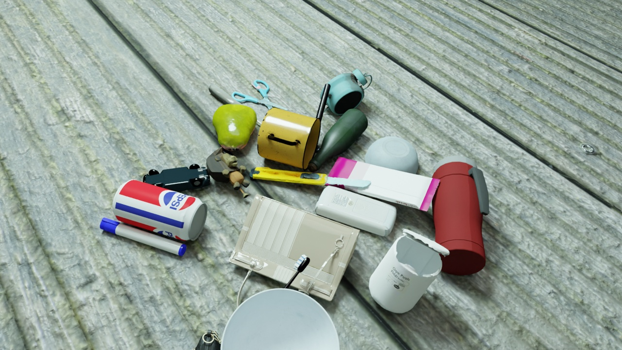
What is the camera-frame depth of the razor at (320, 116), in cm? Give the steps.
Edges: (327, 83), (315, 151)
Actual span parallel to the image plane ≈ 13.7 cm
Span in pixels = sqrt((327 - 315)^2 + (151 - 83)^2) = 69 px
Focal length ≈ 450 px
Distance from the camera = focal length * actual span / span in pixels = 450 * 13.7 / 69 = 89.3 cm
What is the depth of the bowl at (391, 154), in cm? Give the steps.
Edges: (366, 152), (418, 163)
Actual span parallel to the image plane ≈ 10.5 cm
Span in pixels = sqrt((418 - 366)^2 + (163 - 152)^2) = 53 px
Distance from the camera = focal length * actual span / span in pixels = 450 * 10.5 / 53 = 89.2 cm
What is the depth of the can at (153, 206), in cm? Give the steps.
Edges: (113, 196), (204, 224)
Actual span parallel to the image plane ≈ 15.1 cm
Span in pixels = sqrt((204 - 113)^2 + (224 - 196)^2) = 95 px
Distance from the camera = focal length * actual span / span in pixels = 450 * 15.1 / 95 = 71.5 cm
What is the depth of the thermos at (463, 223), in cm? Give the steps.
Edges: (460, 156), (460, 275)
Actual span parallel to the image plane ≈ 20.0 cm
Span in pixels = 275 - 156 = 119 px
Distance from the camera = focal length * actual span / span in pixels = 450 * 20.0 / 119 = 75.6 cm
